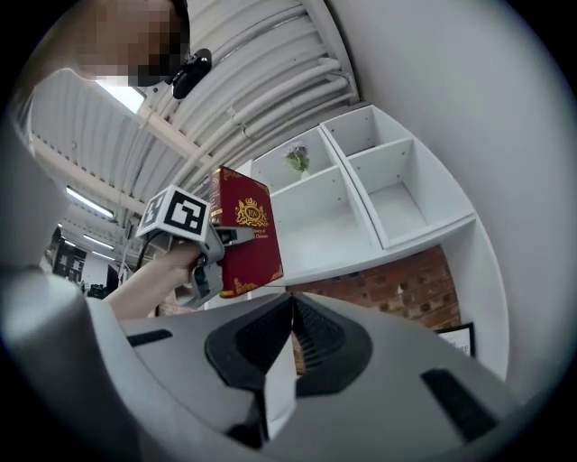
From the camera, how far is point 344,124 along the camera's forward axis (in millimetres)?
543

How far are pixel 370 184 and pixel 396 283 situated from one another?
0.43m

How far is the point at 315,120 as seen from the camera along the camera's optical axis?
3.528ft

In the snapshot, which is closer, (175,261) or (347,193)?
(175,261)

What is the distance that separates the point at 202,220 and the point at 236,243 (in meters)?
0.08

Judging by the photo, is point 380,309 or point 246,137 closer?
point 380,309

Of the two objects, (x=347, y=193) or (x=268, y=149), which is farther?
(x=268, y=149)

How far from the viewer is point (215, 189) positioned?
0.26 metres

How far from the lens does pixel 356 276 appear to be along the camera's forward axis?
54.8cm

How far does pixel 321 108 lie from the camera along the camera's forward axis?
935 mm

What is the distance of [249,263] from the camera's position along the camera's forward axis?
0.26 meters

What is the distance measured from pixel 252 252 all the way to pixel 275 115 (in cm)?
120.8

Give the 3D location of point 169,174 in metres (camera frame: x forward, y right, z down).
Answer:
(1.639, -1.937, -0.862)

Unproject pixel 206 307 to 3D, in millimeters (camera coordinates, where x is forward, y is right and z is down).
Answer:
(483, -368, 337)

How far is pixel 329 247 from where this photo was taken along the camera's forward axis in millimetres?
592

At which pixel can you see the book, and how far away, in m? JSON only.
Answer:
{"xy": [251, 259], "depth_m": 0.272}

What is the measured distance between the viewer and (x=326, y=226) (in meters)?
0.63

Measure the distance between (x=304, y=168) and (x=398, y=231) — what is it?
49.7cm
